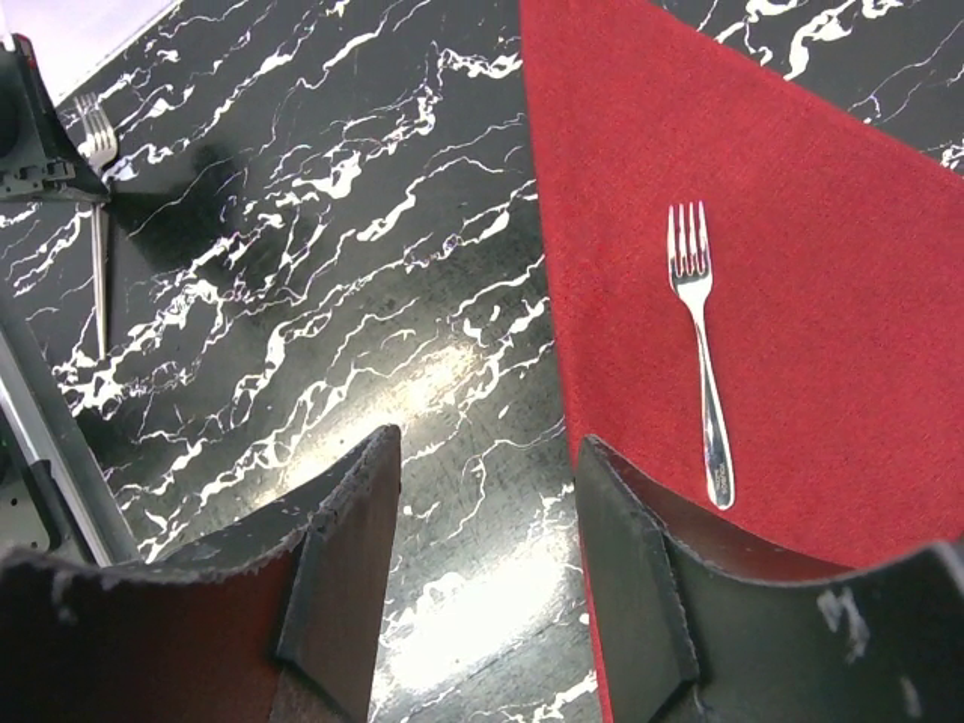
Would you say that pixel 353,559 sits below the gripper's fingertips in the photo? Yes.
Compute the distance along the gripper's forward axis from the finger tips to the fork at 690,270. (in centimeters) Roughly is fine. About 22 centimeters.
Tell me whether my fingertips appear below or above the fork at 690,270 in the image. Below.
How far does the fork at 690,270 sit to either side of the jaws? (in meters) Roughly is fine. 0.14 meters to the right.
